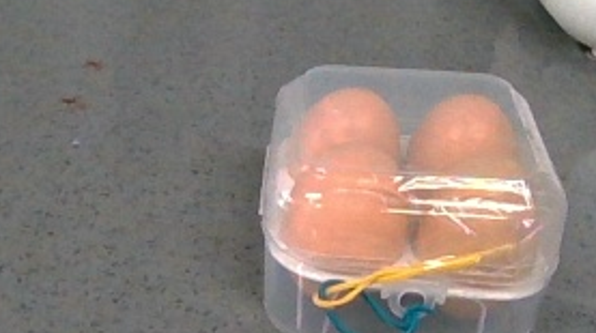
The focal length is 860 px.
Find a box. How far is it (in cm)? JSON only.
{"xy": [414, 196], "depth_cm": 28.1}
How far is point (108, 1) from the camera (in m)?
0.565
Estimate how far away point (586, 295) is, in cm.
33.3
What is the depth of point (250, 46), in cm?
51.2
